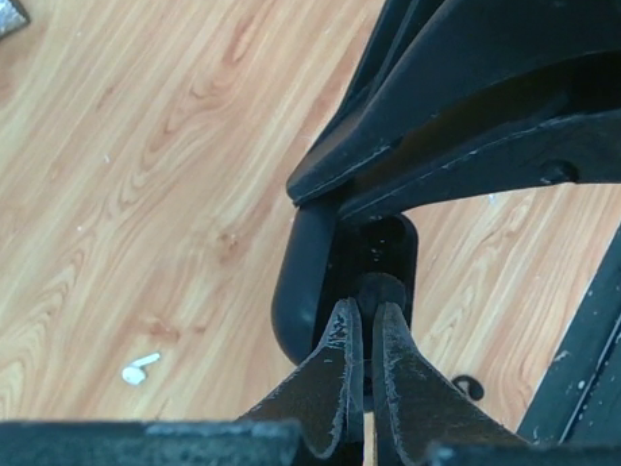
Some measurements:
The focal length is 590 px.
Q: What distance separates the spot at pixel (448, 289) from the camera?
A: Approx. 45.7 centimeters.
Q: Which is closer: the spot at pixel (84, 242), the spot at pixel (359, 370)?
A: The spot at pixel (359, 370).
Q: Now find how far the spot at pixel (191, 50) is from the spot at pixel (359, 370).
A: Approx. 49.0 centimeters.
